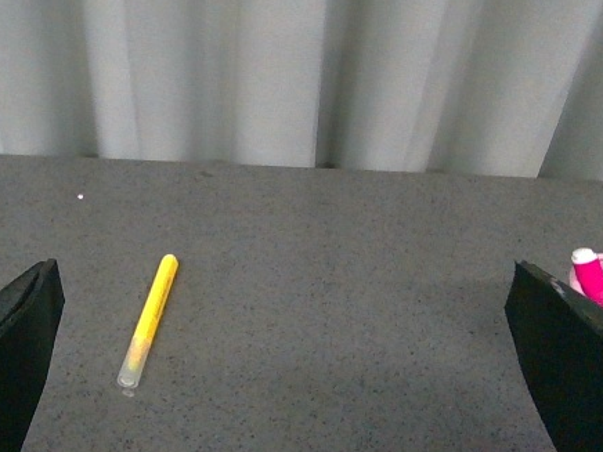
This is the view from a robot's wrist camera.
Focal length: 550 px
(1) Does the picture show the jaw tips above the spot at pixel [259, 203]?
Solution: No.
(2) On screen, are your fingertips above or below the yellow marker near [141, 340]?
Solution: Above.
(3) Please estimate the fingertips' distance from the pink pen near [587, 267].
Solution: 38.2 cm.
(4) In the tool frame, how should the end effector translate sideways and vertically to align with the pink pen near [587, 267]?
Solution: 24.7 cm right, then 18.7 cm down.
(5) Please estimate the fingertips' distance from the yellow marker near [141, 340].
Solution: 34.7 cm.
